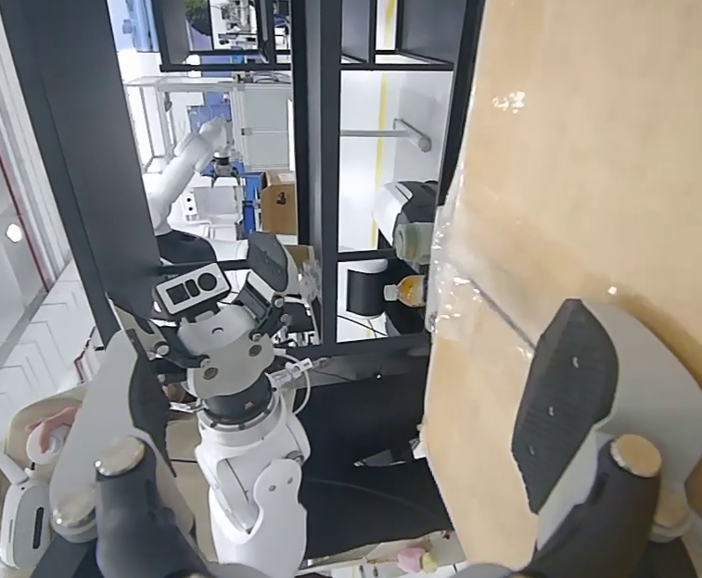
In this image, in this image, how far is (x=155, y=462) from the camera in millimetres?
80

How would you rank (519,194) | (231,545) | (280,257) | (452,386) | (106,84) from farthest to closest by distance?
(106,84) > (231,545) > (280,257) > (452,386) > (519,194)

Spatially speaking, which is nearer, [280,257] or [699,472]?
[699,472]

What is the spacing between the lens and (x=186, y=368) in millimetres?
333

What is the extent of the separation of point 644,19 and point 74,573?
14.1 cm

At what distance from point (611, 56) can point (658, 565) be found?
97 mm

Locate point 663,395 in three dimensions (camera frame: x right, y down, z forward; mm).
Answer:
(53, 19, 72)

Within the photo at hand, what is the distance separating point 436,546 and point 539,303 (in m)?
0.790

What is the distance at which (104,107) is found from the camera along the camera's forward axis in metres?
0.662

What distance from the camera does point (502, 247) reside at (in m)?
0.142

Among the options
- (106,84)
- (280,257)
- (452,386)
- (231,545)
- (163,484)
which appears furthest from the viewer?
(106,84)

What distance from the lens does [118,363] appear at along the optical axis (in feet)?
0.339

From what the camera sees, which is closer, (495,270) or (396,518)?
(495,270)

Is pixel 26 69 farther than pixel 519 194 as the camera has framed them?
Yes

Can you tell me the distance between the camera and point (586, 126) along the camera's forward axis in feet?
0.324

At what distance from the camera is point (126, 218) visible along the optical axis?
0.713 m

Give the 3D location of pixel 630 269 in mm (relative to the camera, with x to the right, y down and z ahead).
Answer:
(60, -4, 93)

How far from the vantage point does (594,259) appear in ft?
0.338

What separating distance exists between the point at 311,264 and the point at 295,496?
1.357 feet

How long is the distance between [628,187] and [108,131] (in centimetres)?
74.0

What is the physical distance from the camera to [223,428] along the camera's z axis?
380 mm

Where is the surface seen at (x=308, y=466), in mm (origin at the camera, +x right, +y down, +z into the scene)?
(-77, 312, 788)

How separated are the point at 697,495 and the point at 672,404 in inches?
1.12
